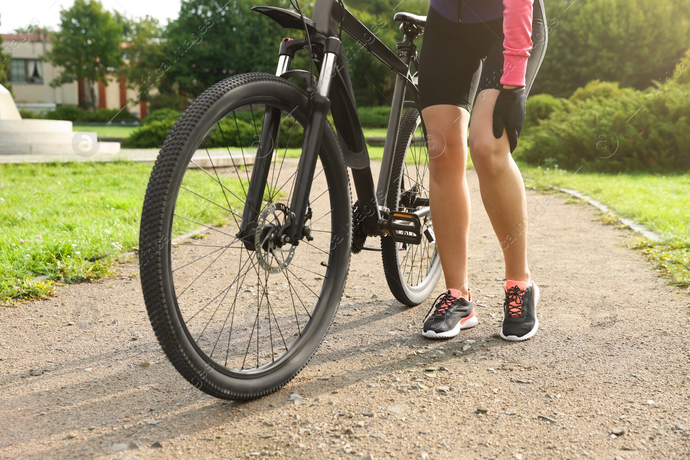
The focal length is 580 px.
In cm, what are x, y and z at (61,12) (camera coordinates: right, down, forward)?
(-1982, -1521, 4078)

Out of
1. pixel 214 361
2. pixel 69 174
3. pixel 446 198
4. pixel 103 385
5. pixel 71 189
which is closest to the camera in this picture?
pixel 214 361

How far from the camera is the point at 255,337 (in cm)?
261

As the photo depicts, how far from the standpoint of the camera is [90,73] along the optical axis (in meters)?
40.6

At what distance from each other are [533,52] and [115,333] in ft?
7.22

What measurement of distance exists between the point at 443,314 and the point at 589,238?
275cm

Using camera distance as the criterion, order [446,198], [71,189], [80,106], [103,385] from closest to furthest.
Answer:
[103,385] → [446,198] → [71,189] → [80,106]

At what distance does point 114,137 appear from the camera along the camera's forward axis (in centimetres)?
1948

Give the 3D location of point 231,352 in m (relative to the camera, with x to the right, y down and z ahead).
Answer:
(-0.47, 0.51, 2.43)

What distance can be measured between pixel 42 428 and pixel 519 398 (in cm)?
154

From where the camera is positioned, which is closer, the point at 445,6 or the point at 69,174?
the point at 445,6

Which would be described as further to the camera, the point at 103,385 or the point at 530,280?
the point at 530,280

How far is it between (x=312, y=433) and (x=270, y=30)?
3616cm

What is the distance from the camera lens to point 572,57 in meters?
32.3

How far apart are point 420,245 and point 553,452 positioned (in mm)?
1904

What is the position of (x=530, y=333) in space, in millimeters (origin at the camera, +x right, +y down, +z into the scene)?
(818, 456, 2568)

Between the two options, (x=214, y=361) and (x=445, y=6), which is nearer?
(x=214, y=361)

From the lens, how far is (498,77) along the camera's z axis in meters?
2.30

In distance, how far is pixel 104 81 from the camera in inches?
1647

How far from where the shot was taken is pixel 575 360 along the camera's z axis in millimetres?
2320

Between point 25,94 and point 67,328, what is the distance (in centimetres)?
5880

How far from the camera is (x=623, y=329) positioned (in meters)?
2.68

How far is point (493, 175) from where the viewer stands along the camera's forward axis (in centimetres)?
240
